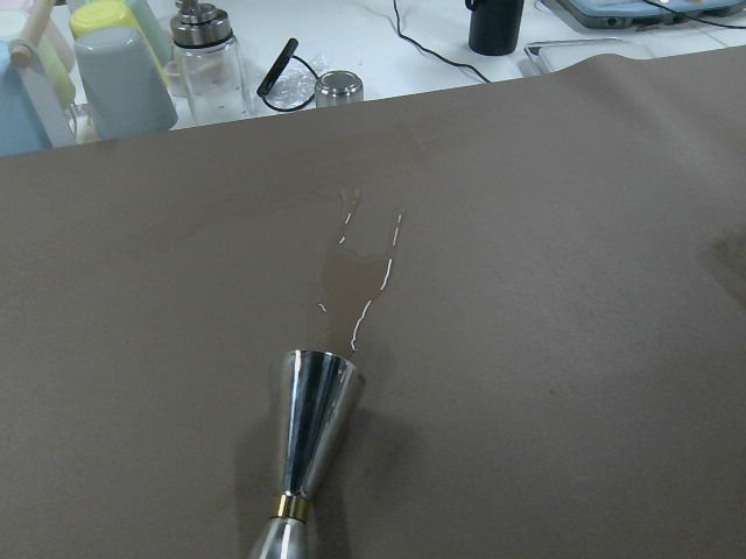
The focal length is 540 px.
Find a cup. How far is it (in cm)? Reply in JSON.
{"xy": [495, 18], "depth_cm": 74.0}
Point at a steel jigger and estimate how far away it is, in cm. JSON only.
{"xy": [317, 389], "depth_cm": 23.9}
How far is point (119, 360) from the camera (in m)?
0.299
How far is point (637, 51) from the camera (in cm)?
69.1
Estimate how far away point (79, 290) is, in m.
0.337
